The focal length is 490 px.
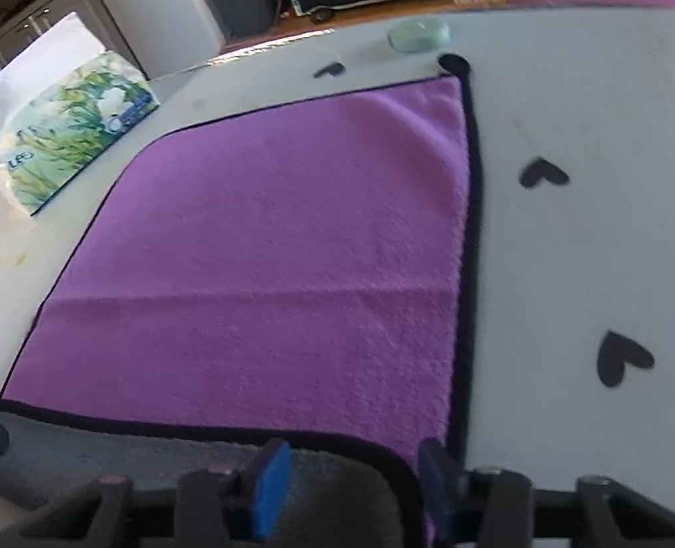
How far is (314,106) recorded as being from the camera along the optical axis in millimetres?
356

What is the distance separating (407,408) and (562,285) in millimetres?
88

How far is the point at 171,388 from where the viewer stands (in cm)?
22.8

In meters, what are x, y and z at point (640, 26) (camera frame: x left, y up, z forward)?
(-0.258, 0.226, 0.331)

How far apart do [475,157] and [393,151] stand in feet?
0.166

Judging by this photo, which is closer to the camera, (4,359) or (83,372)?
(83,372)

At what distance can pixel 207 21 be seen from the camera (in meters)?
1.924

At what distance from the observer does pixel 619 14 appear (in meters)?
0.351

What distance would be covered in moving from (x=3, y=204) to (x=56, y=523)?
0.576 meters

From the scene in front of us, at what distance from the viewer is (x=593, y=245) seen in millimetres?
210

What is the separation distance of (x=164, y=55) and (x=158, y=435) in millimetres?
2283

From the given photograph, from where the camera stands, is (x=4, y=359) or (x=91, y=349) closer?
(x=91, y=349)

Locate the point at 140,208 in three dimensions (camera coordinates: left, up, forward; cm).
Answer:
(14.7, 5.1, 34.6)

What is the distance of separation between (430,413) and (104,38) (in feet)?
8.169

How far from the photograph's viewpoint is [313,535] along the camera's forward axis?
14.7 cm

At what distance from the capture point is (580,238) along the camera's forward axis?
0.214 meters

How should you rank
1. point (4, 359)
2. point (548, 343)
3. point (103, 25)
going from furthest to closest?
point (103, 25), point (4, 359), point (548, 343)

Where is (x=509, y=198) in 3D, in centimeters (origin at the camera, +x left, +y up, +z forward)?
(-8.9, 4.1, 24.4)

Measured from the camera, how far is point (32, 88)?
413mm

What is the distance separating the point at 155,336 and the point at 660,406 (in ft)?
0.803

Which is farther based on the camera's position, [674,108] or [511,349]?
[674,108]

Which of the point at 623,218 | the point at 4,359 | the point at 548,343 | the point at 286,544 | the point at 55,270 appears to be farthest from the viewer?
the point at 55,270

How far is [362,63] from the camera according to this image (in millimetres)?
394
